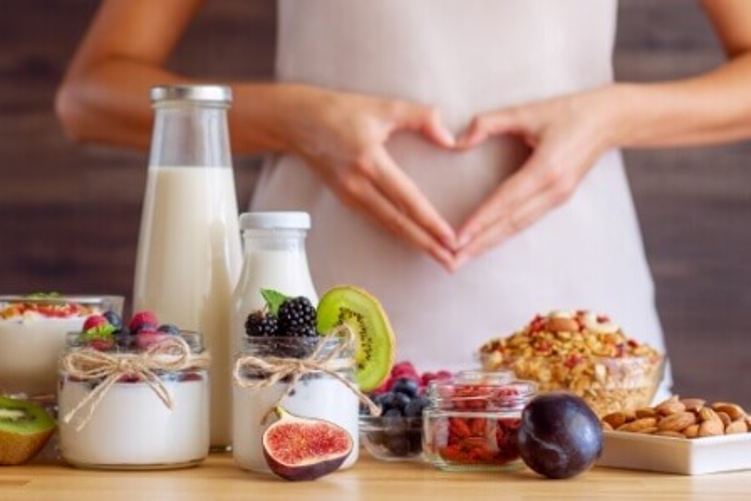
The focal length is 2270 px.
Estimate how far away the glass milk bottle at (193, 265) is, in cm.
147.5
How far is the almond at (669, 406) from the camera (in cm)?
141.5
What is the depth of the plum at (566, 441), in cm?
134.8
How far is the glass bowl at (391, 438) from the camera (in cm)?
144.5
